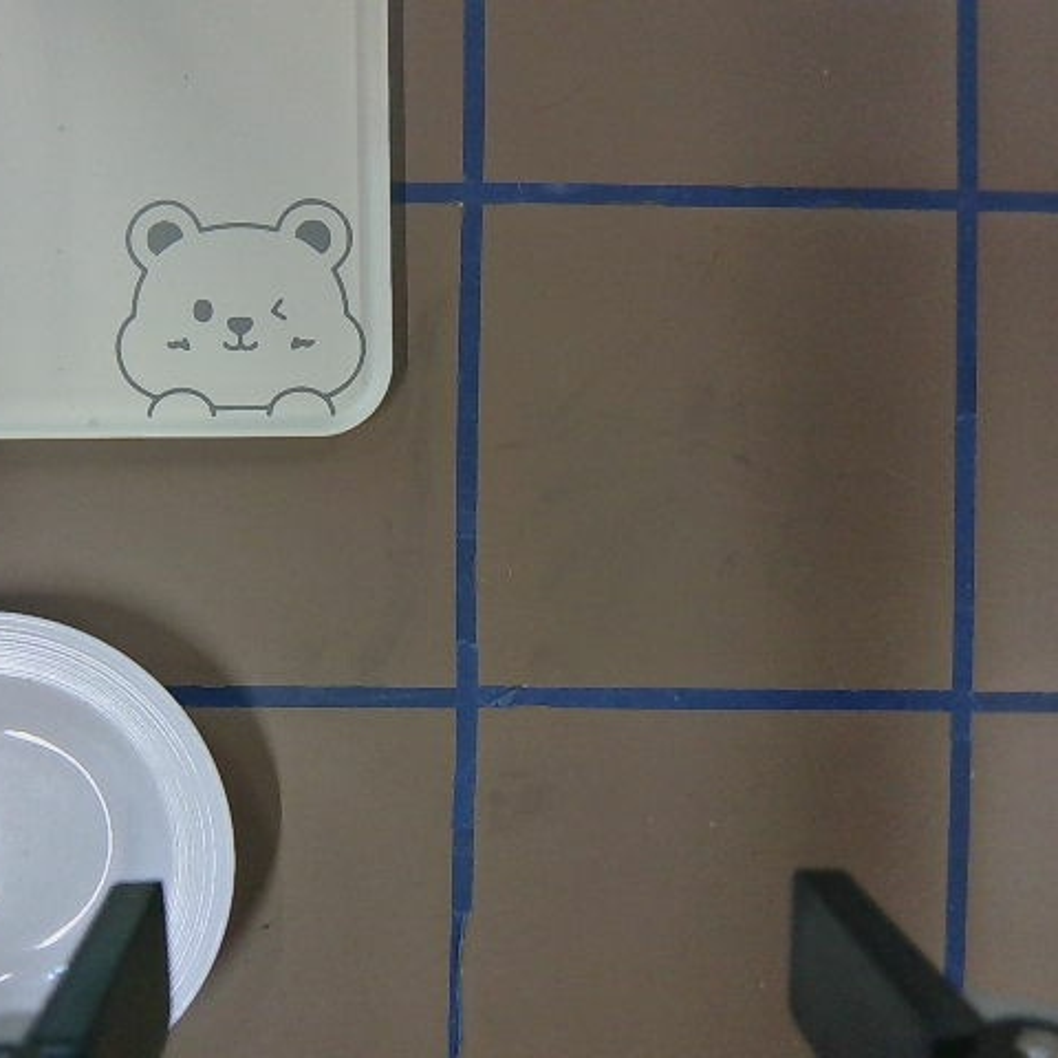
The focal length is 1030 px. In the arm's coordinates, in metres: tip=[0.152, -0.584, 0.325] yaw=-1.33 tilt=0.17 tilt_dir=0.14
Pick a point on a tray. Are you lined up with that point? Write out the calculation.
Tray: pixel (3, 219)
Spot straight below the gripper: (415, 688)
Offset right in the picture ≈ -0.189 m
Offset up in the picture ≈ 0.225 m
Picture right, in the arm's axes = (cos(yaw), sin(yaw)) = (cos(-1.33), sin(-1.33)) = (0.238, -0.971)
Picture up, in the arm's axes = (-sin(yaw), cos(yaw)) = (0.971, 0.238)
Move = offset right × picture right + offset up × picture up = -0.189 × (0.238, -0.971) + 0.225 × (0.971, 0.238) = (0.173, 0.237) m
Target = tip + move = (0.152, -0.584) + (0.173, 0.237) = (0.325, -0.347) m
Length of the move = √(0.173² + 0.237²) = 0.293 m
Lined up (within 0.02 m)? 0.293 ≥ 0.02, so no
